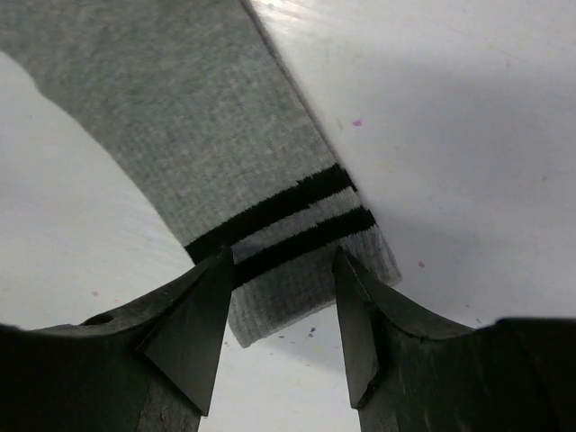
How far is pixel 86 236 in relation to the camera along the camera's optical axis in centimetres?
16.9

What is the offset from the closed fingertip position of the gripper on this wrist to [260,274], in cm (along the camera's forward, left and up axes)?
(0.8, 1.0, -0.8)

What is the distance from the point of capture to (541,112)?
0.121 metres

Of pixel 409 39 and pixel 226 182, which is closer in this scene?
pixel 409 39

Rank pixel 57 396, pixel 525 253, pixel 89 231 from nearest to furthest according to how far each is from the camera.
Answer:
1. pixel 57 396
2. pixel 525 253
3. pixel 89 231

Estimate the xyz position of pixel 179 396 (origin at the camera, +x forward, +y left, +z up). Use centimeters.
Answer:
(8.4, 2.8, -4.4)

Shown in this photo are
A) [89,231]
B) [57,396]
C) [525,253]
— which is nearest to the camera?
[57,396]

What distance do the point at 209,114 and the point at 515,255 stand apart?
0.134 meters

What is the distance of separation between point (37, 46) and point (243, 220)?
10.5cm

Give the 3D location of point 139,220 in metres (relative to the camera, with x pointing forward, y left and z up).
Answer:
(0.161, 0.071, -0.003)

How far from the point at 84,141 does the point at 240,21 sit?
84mm

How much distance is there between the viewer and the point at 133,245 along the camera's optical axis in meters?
0.167

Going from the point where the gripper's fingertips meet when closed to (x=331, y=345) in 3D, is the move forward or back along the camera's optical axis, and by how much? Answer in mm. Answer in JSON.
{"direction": "forward", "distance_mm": 24}

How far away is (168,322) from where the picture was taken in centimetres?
7.6

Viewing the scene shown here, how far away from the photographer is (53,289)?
0.186m

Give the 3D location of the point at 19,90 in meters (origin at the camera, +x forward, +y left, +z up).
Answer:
(0.145, 0.114, 0.051)

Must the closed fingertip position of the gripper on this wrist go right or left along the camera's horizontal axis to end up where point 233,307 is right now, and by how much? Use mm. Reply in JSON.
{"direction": "left", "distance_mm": 23}

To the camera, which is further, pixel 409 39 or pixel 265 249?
pixel 265 249

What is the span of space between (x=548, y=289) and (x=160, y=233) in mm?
170

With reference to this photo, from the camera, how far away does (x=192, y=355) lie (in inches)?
3.66

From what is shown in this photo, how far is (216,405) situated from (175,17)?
19.8 cm

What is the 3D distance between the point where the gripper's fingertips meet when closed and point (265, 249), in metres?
0.009

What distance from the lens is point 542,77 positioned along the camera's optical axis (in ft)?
0.382

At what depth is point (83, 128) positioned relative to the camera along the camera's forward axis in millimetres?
147

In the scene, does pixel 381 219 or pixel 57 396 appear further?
pixel 381 219

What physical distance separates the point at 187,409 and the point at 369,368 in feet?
0.159

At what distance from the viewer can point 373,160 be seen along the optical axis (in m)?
0.135
